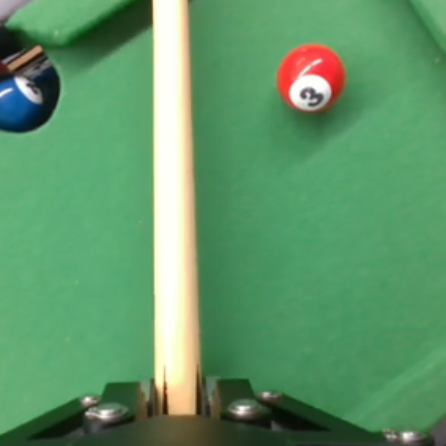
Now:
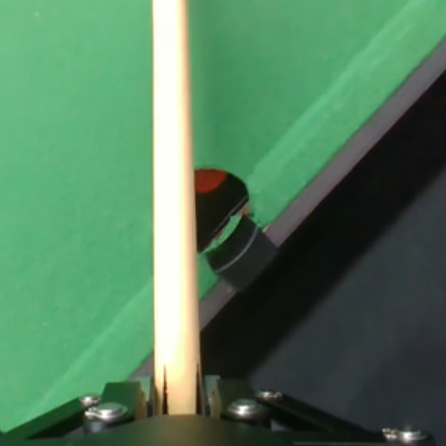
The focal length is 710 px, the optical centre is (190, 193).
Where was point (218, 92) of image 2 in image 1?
[302, 336]
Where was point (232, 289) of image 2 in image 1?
out of view
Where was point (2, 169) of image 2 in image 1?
[65, 370]
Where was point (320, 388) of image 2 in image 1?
out of view
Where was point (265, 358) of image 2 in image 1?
out of view
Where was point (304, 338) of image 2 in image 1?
out of view
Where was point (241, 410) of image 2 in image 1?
on the gripper
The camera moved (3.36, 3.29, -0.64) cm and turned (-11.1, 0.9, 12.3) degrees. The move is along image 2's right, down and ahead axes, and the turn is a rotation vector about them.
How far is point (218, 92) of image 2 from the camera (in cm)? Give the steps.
Same point in image 1: (302, 336)
Lens distortion: small
With the camera's turn undone = (302, 336) rotated by (11.1, -0.9, -12.3) degrees = (302, 172)
Disparity in x = 302 - 218 = 84 px
Pixels from centre = 302 - 190 = 112 px
Depth = (focal length * move right - pixels from centre * move ahead) / disparity = (710 * 3.36 - 112 * (-0.64)) / 84 = (2385.6 - (-71.68)) / 84 = 2457.28 / 84 = 29.3 cm
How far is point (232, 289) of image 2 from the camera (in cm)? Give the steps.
Same point in image 1: out of view, so can't triangulate
Estimated depth ~ 28.7 cm
